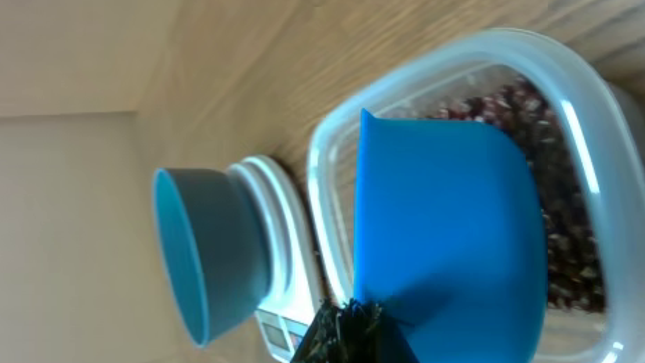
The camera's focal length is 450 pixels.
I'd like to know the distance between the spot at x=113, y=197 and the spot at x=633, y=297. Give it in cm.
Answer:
116.5 centimeters
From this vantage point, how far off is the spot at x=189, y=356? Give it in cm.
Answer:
104.8 centimeters
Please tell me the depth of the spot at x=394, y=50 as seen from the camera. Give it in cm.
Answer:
27.3 centimeters
